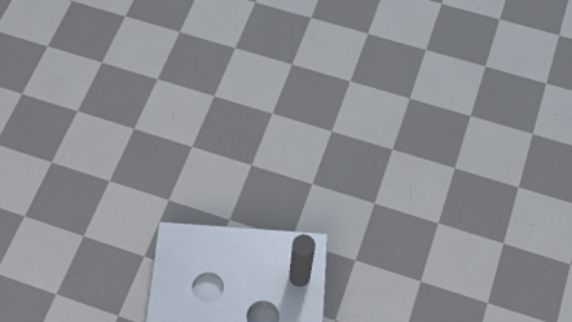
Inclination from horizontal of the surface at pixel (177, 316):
0°
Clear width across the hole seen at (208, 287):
2 cm
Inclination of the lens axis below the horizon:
61°
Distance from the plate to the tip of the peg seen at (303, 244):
5 cm
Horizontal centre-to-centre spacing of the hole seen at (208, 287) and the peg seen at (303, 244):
6 cm
